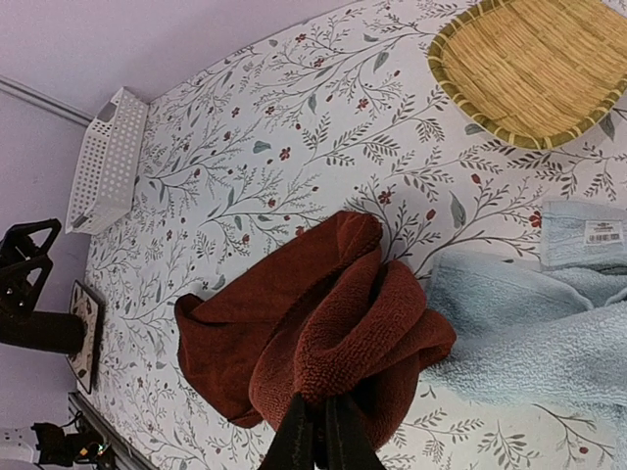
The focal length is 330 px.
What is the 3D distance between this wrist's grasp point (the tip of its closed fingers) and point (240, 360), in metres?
0.27

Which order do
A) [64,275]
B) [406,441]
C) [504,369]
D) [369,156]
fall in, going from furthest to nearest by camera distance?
[64,275] → [369,156] → [406,441] → [504,369]

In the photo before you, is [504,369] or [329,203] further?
[329,203]

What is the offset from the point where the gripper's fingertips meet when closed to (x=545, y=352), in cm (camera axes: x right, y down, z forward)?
(13.1, 1.6, 5.8)

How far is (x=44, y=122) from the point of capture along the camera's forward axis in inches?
24.88

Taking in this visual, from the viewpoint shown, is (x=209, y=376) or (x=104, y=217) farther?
(x=104, y=217)

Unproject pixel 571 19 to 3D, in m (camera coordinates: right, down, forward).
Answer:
(0.244, -0.203, 0.205)

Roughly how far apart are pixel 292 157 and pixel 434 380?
10.84 inches

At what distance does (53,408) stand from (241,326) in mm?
769

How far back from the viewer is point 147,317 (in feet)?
1.56

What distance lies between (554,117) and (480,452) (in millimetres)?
274

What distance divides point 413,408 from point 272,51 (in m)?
0.49

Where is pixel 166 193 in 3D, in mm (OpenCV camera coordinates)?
(-249, -66, 518)

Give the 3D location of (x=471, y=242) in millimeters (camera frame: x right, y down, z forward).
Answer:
(126, 8, 248)

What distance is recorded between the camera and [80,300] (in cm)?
64.0

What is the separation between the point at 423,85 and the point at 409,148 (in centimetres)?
7.3

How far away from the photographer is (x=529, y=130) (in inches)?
8.50

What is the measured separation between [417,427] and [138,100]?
2.550 ft

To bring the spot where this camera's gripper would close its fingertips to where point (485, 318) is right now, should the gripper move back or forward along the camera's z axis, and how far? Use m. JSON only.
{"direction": "forward", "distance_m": 0.131}

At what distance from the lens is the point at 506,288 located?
221 mm

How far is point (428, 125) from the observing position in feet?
0.95

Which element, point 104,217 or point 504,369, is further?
point 104,217

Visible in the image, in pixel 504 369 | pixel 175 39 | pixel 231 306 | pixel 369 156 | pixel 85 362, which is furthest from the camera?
pixel 85 362

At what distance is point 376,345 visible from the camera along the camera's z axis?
10.0cm

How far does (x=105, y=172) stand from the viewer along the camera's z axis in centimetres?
53.7

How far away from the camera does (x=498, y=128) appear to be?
0.720 feet

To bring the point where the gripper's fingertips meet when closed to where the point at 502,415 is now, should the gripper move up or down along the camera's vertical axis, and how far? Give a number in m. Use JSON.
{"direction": "down", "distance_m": 0.087}
